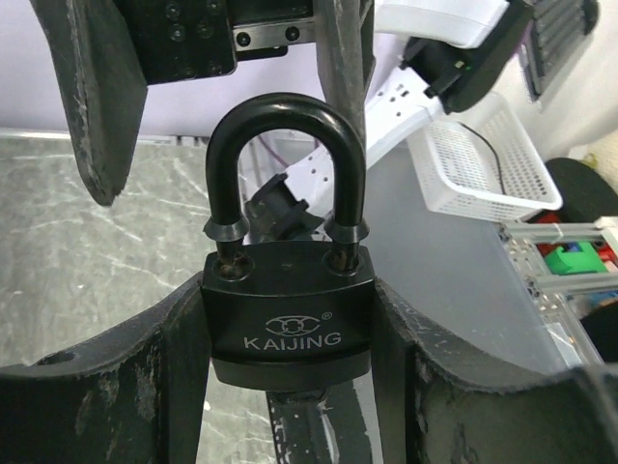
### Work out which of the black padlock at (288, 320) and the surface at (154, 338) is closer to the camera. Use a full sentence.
Of the two, the black padlock at (288, 320) and the surface at (154, 338), the one nearest the camera is the surface at (154, 338).

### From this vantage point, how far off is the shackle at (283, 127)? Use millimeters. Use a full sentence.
Relative to the camera, the shackle at (283, 127) sits at a depth of 100 mm.

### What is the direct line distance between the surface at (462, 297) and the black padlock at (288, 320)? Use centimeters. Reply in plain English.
Straight-line distance, the surface at (462, 297) to the black padlock at (288, 320): 63.7 cm.

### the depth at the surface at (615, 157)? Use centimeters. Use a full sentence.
The surface at (615, 157) lies at roughly 139.3 cm from the camera.

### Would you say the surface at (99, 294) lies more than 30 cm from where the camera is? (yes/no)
Yes

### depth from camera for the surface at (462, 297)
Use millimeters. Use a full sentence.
The surface at (462, 297) has a depth from the camera of 696 mm.

